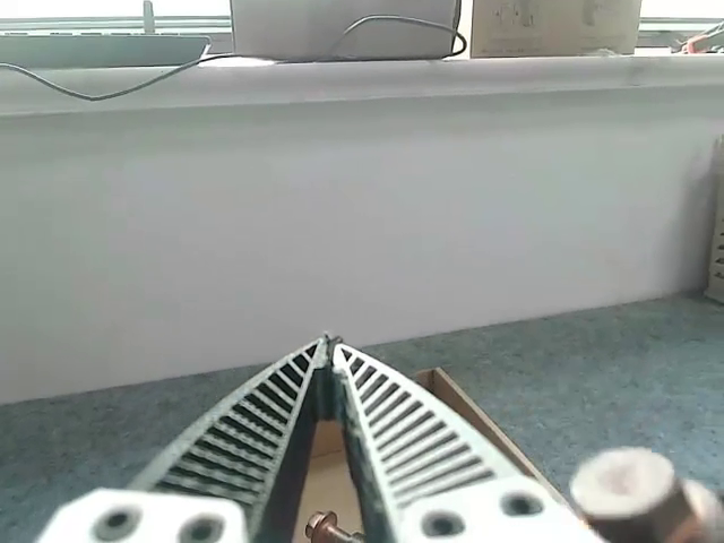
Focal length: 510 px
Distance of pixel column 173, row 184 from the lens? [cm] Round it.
44 cm
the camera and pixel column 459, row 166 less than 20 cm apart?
no
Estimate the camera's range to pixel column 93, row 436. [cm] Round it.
41 cm
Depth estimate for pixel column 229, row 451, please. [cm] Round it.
8 cm
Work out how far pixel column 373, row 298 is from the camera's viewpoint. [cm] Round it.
52 cm
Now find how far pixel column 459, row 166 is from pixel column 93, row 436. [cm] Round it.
40 cm
